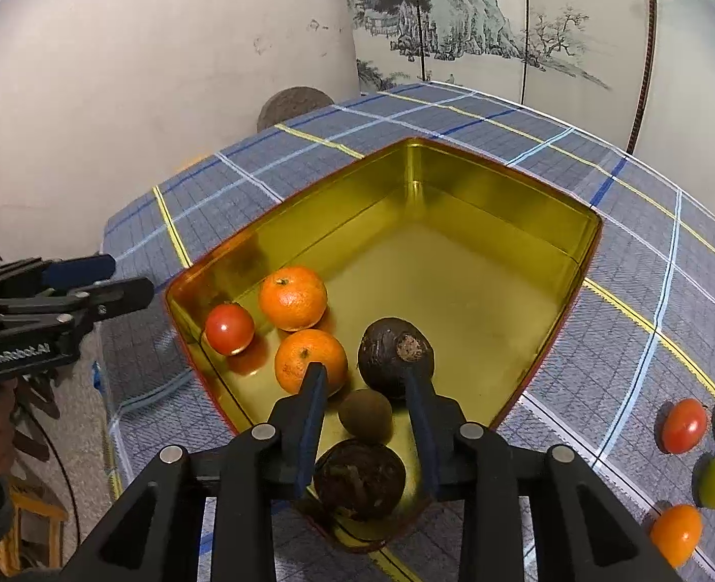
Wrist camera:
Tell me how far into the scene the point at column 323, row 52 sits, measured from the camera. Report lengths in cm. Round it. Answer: Somewhere near 133 centimetres.
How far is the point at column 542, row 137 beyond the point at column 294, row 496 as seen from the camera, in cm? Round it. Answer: 28 centimetres more distance.
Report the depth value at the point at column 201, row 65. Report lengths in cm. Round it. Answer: Around 105 centimetres.
